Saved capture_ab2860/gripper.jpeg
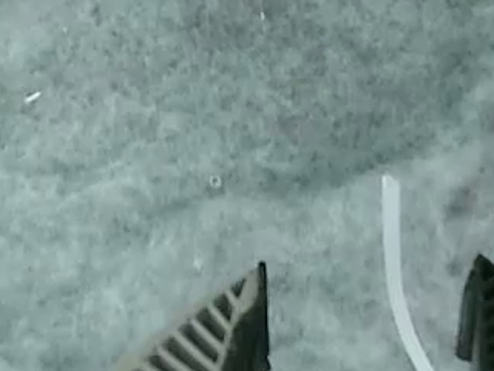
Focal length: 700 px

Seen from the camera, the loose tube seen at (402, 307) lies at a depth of 6.1 inches.
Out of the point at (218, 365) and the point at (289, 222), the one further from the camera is the point at (289, 222).
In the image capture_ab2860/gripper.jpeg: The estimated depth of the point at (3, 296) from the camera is 6.2 inches.
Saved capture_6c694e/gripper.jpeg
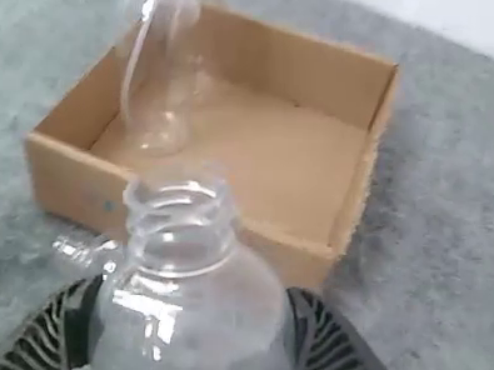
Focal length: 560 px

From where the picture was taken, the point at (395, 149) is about 14.4 inches away.
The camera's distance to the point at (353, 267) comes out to 11.8 inches.
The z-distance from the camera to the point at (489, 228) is 13.1 inches.
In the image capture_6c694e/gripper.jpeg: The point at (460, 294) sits 11.7 inches from the camera.
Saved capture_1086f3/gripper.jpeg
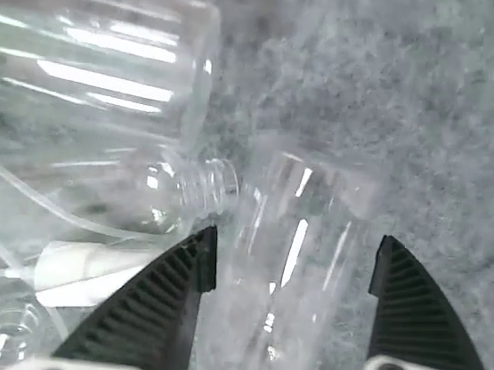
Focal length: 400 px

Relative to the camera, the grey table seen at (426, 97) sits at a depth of 5.5 inches.
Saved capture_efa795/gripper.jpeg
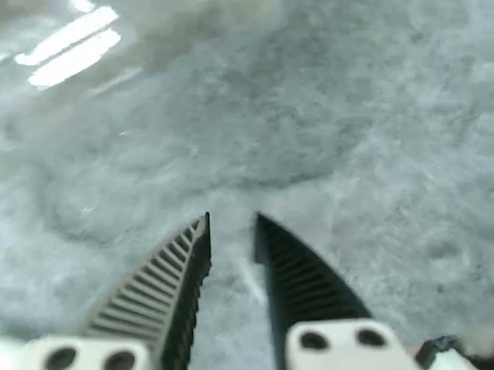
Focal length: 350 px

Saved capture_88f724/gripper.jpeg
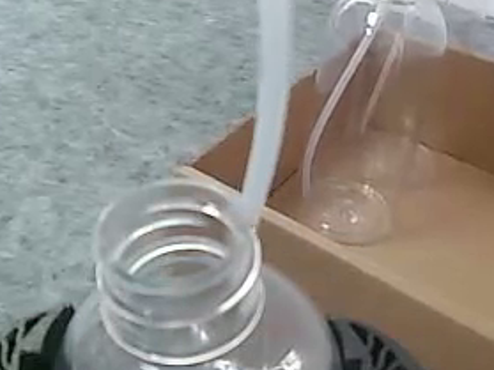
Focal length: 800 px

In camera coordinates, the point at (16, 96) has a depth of 14.6 inches.
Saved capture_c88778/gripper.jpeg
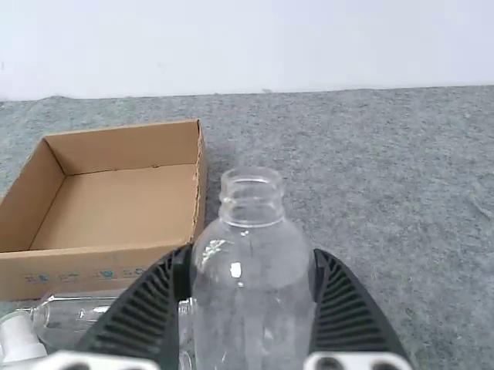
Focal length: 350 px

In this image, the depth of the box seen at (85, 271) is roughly 9.6 inches.
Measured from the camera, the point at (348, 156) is 14.5 inches away.
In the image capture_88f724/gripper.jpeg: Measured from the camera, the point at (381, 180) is 13.6 inches away.
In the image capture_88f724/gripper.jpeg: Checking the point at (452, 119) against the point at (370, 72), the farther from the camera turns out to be the point at (452, 119).
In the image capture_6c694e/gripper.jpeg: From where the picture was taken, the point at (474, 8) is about 17.3 inches away.
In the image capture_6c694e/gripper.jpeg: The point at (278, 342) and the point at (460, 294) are 8.3 inches apart.
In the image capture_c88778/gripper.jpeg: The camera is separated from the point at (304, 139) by 15.6 inches.
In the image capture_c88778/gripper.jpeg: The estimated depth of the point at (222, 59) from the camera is 18.0 inches.
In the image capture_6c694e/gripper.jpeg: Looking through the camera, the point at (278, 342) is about 4.5 inches away.
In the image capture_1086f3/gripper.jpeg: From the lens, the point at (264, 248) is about 6.0 inches away.
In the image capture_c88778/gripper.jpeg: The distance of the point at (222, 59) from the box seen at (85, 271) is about 12.6 inches.
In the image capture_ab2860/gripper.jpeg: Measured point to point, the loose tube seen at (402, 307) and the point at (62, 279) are 2.9 inches apart.
